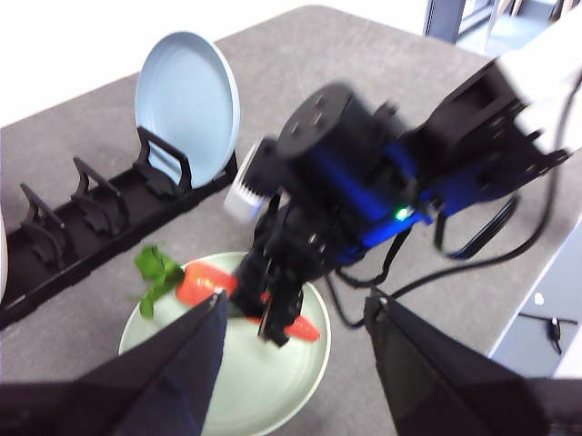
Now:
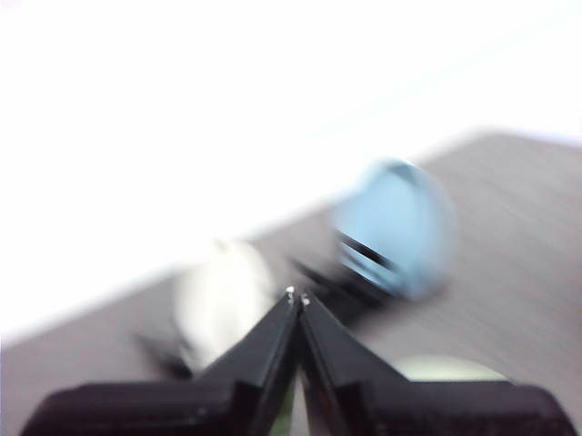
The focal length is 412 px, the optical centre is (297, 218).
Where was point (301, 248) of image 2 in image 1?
[97, 140]
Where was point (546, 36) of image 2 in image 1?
out of view
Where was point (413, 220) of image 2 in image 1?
[213, 107]
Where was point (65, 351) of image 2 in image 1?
out of view
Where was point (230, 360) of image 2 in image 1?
on the gripper
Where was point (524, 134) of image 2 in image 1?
[348, 17]
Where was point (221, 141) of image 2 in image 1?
out of view
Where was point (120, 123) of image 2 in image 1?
out of view
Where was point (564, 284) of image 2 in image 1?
hidden
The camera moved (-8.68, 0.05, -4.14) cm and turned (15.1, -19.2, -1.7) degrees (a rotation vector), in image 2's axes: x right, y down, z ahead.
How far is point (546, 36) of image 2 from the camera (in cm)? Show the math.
Match in image 1: out of view, so can't triangulate
Depth ≈ 107.4 cm
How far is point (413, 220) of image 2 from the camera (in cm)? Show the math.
Match in image 1: (213, 107)
Lens distortion: small
Without the rotation = (213, 107) rotated by (-15.1, 19.2, 1.7) degrees = (355, 219)
Disparity in x = 355 - 413 = -58 px
Pixels from centre = 355 - 297 = 58 px
Depth = (focal length × move right - pixels from centre × move ahead) / disparity = (412 × (-8.68) - 58 × (-4.14)) / (-58) = (-3576.16 - (-240.12)) / (-58) = -3336.04 / (-58) = 57.5 cm
